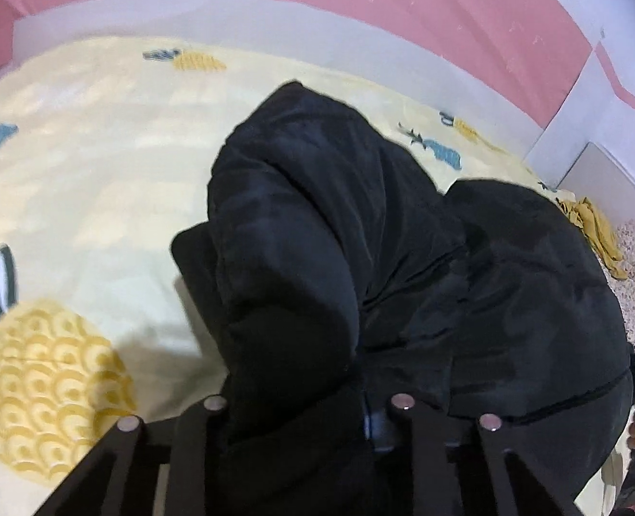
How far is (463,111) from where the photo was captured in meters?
0.735

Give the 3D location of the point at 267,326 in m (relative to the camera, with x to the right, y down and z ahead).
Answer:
(-0.015, 0.021, 0.087)

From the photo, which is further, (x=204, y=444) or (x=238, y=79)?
(x=238, y=79)

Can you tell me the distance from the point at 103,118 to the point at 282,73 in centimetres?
37.8

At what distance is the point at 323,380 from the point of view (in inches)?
3.29

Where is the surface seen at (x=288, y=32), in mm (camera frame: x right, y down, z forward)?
(-60, -511, 530)

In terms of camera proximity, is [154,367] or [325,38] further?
[325,38]

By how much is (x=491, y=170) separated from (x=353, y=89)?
40.2cm

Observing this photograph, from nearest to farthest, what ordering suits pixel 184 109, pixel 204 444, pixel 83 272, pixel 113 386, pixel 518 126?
pixel 204 444 < pixel 113 386 < pixel 83 272 < pixel 184 109 < pixel 518 126

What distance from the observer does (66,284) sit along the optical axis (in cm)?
14.2

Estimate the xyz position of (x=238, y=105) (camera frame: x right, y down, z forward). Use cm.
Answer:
(-11.3, -22.4, 38.3)

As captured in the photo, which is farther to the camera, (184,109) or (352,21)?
(352,21)

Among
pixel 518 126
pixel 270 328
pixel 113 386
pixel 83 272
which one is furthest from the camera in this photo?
pixel 518 126

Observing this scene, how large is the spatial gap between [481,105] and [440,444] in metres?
0.955

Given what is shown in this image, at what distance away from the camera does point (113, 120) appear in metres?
0.271

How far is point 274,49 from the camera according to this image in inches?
21.92

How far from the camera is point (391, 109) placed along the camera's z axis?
60.5 cm

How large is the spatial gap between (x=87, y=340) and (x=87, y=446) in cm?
6.2

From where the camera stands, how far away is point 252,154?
10.9cm

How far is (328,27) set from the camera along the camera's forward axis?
20.85 inches

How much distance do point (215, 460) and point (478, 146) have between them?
902 mm

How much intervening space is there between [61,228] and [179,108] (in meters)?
0.244

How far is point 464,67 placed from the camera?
622 millimetres
